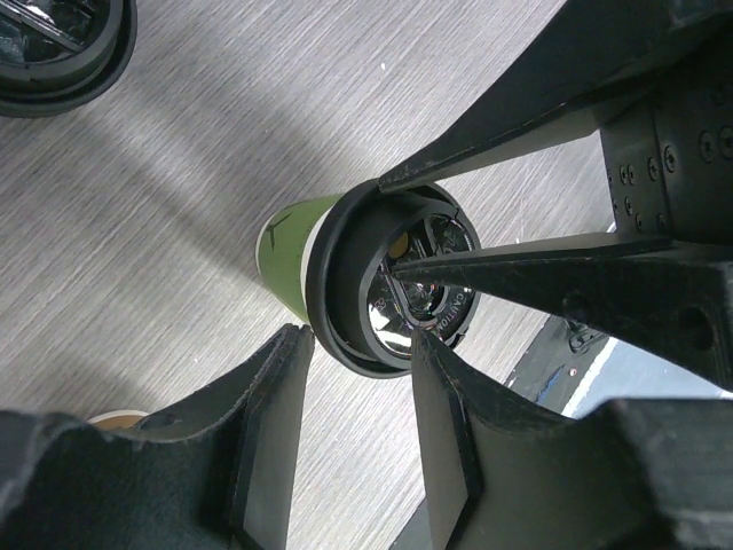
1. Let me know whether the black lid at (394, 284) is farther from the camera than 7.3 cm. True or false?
True
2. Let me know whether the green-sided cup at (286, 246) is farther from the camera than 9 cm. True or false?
True
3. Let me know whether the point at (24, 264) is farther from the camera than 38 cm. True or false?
False
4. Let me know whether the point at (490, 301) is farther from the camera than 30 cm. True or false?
True
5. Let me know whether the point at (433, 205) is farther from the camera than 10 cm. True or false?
True
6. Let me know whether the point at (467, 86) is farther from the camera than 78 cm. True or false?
False
